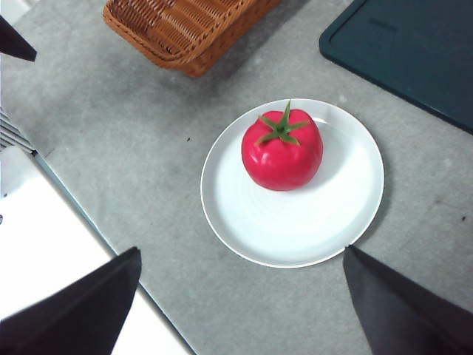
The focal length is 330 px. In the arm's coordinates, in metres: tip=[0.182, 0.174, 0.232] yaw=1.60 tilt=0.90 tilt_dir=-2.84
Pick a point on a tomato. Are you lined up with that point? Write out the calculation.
Tomato: pixel (281, 144)
Where the gripper would land if it went straight down: (313, 314)
Error right in the picture ~ -0.006 m
Error up in the picture ~ 0.132 m
Picture right, in the arm's axes = (cos(yaw), sin(yaw)) = (cos(1.60), sin(1.60)) = (-0.029, 1.000)
Picture up, in the arm's axes = (-sin(yaw), cos(yaw)) = (-1.000, -0.029)
Move = error right * picture right + error up * picture up = -0.006 * (-0.029, 1.000) + 0.132 * (-1.000, -0.029) = (-0.132, -0.010) m
Goal = tip + move = (0.182, 0.174) + (-0.132, -0.010) = (0.050, 0.164) m
Distance to move = sqrt((-0.132)**2 + (-0.010)**2) = 0.132 m
Lined up (within 0.02 m)? 0.132 >= 0.02, so no
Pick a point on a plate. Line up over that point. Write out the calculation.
Plate: pixel (299, 227)
Where the gripper would land if it went straight down: (313, 314)
Error right in the picture ~ -0.006 m
Error up in the picture ~ 0.079 m
Picture right, in the arm's axes = (cos(yaw), sin(yaw)) = (cos(1.60), sin(1.60)) = (-0.029, 1.000)
Picture up, in the arm's axes = (-sin(yaw), cos(yaw)) = (-1.000, -0.029)
Move = error right * picture right + error up * picture up = -0.006 * (-0.029, 1.000) + 0.079 * (-1.000, -0.029) = (-0.079, -0.008) m
Goal = tip + move = (0.182, 0.174) + (-0.079, -0.008) = (0.103, 0.166) m
Distance to move = sqrt((-0.079)**2 + (-0.008)**2) = 0.079 m
Lined up already (within 0.02 m)? 0.079 >= 0.02, so no
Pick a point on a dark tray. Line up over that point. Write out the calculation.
Dark tray: pixel (409, 46)
Where the gripper would land if it went straight down: (313, 314)
Error right in the picture ~ 0.132 m
Error up in the picture ~ 0.274 m
Picture right, in the arm's axes = (cos(yaw), sin(yaw)) = (cos(1.60), sin(1.60)) = (-0.029, 1.000)
Picture up, in the arm's axes = (-sin(yaw), cos(yaw)) = (-1.000, -0.029)
Move = error right * picture right + error up * picture up = 0.132 * (-0.029, 1.000) + 0.274 * (-1.000, -0.029) = (-0.278, 0.124) m
Goal = tip + move = (0.182, 0.174) + (-0.278, 0.124) = (-0.096, 0.298) m
Distance to move = sqrt((-0.278)**2 + 0.124**2) = 0.304 m
Lined up already (within 0.02 m)? 0.304 >= 0.02, so no
